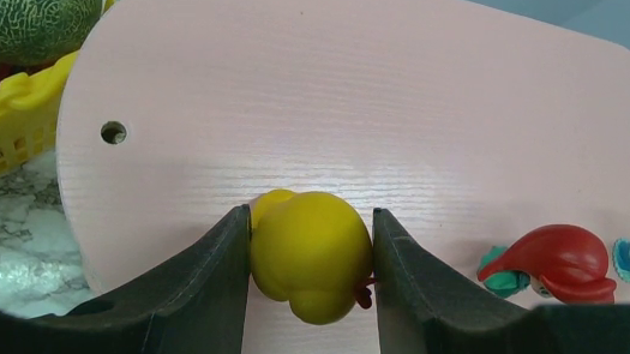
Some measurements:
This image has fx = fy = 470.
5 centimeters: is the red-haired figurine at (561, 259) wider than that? no
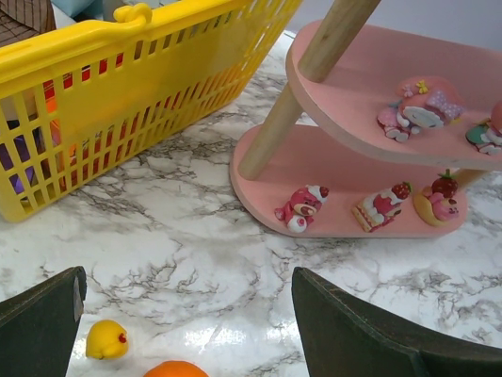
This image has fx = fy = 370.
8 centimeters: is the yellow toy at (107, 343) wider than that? no
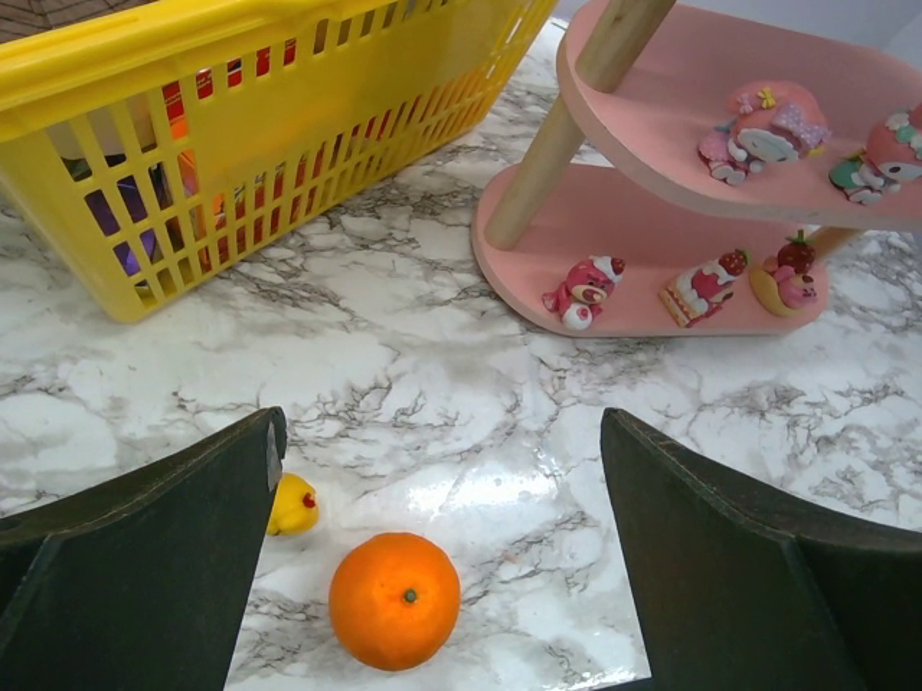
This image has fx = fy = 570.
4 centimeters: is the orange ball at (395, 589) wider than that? yes
